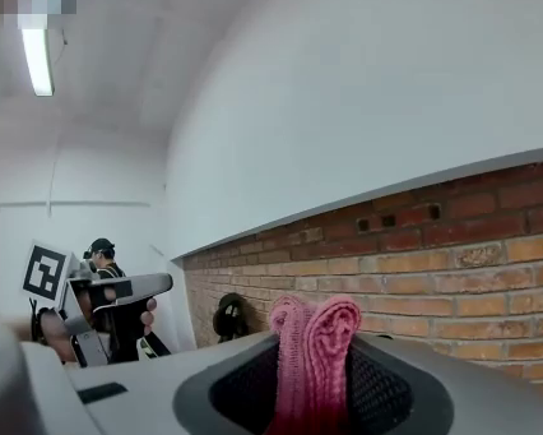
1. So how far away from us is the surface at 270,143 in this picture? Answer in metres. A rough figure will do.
0.62 metres.
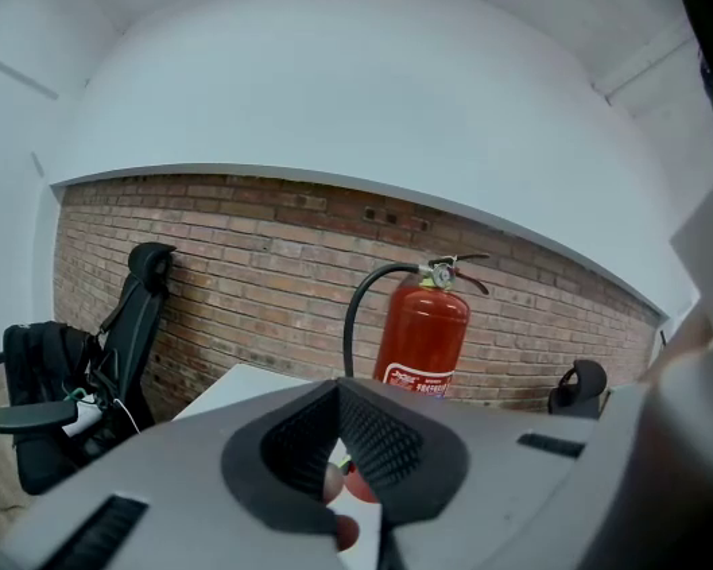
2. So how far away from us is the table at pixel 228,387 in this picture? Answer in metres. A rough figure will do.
0.51 metres.
